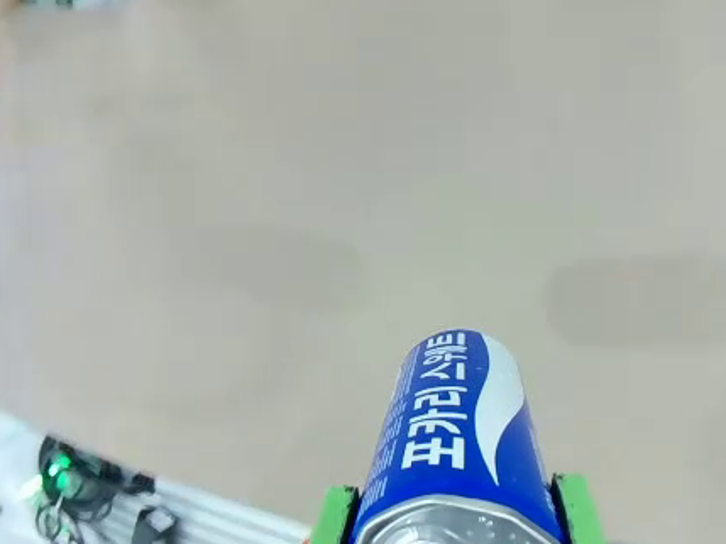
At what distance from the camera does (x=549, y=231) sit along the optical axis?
35.7cm

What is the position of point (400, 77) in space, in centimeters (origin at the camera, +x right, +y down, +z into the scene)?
(2.2, -12.4, 37.6)

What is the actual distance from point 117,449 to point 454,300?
1.342ft

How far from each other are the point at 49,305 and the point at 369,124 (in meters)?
0.409

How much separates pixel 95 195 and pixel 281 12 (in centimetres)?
24.5

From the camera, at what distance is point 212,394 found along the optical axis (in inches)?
20.01

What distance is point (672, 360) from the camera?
339 millimetres

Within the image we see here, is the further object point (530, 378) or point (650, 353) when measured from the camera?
point (530, 378)

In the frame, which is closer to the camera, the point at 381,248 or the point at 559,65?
the point at 559,65

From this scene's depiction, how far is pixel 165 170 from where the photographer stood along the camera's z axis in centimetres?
47.6

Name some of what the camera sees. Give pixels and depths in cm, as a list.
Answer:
- blue can [454, 487]: 12.9 cm

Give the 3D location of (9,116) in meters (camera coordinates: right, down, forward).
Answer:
(-0.376, -0.170, 0.561)

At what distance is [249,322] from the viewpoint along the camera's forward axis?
472mm

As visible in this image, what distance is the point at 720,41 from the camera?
288 millimetres

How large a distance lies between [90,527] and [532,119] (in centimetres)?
86.4

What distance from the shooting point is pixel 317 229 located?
16.80 inches

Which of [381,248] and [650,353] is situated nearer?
[650,353]

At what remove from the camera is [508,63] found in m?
0.345
